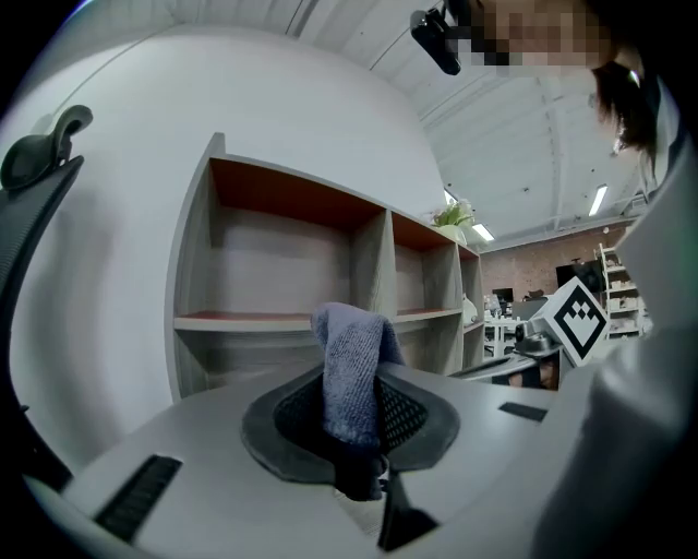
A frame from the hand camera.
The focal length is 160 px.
### How far is the surface at (407, 202) beyond the surface at (204, 250) as seen from the camera in mm? Number only.
359

### Measured from the camera, is the surface at (225, 258) farther than the surface at (433, 321)?
Nope.

### Which is nearer to the camera, would you say: the surface at (204, 273) or the surface at (452, 257)?
surface at (204, 273)

### Let me know the depth of the surface at (423, 301). Give it in mm. Number only.
543

